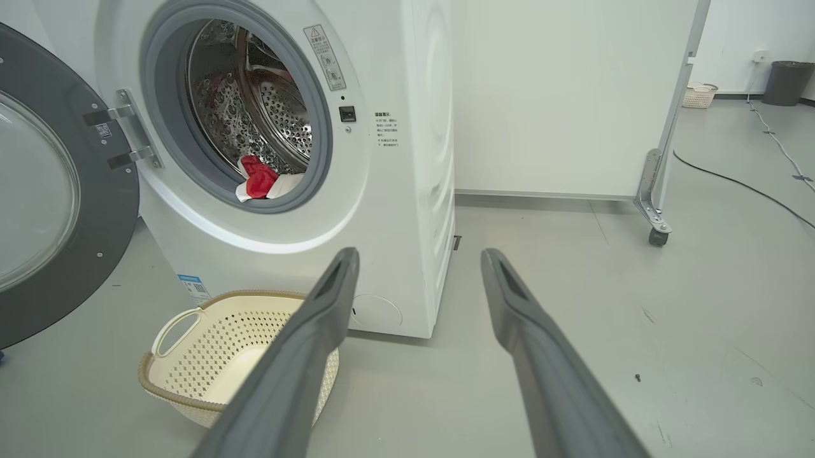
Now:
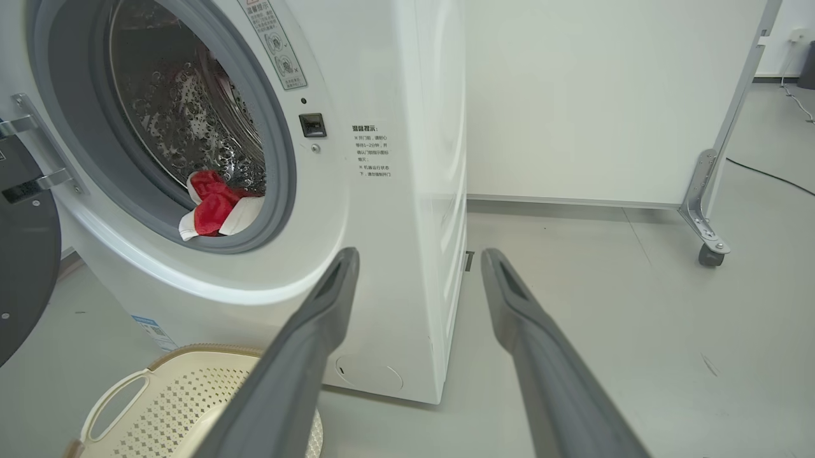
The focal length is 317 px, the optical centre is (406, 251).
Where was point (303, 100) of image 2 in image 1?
[342, 97]
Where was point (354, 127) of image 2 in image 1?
[376, 113]
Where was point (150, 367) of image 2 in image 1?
[202, 307]
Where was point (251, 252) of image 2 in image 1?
[290, 211]
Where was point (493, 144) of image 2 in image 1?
[477, 145]
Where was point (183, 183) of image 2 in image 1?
[233, 164]
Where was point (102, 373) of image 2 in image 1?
[143, 330]
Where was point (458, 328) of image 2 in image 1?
[447, 292]
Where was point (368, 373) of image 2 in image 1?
[375, 313]
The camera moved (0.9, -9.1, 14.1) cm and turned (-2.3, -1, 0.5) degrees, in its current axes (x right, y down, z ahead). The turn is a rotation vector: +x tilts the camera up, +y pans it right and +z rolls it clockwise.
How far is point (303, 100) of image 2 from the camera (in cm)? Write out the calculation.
Same point in image 1: (342, 97)
Lens distortion: small
With the camera's turn undone = (342, 97) rotated by (2.3, 1, -0.5) degrees = (345, 82)
Shift in x = 345 - 303 = 42 px
Pixels from centre = 345 - 406 = -61 px
Depth = (focal length * move right - pixels from centre * move ahead) / shift = (317 * 0.9 - (-61) * 14.1) / 42 = (285.3 - (-860.1)) / 42 = 1145.4 / 42 = 27.3 cm
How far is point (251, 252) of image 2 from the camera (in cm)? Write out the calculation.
Same point in image 1: (290, 211)
Lens distortion: small
With the camera's turn undone = (290, 211) rotated by (2.3, 1, -0.5) degrees = (295, 199)
Shift in y = 199 - 252 = -53 px
Pixels from centre = 199 - 251 = -52 px
Depth = (focal length * move down - pixels from centre * move ahead) / shift = (317 * (-9.1) - (-52) * 14.1) / (-53) = (-2884.7 - (-733.2)) / (-53) = -2151.5 / (-53) = 40.6 cm
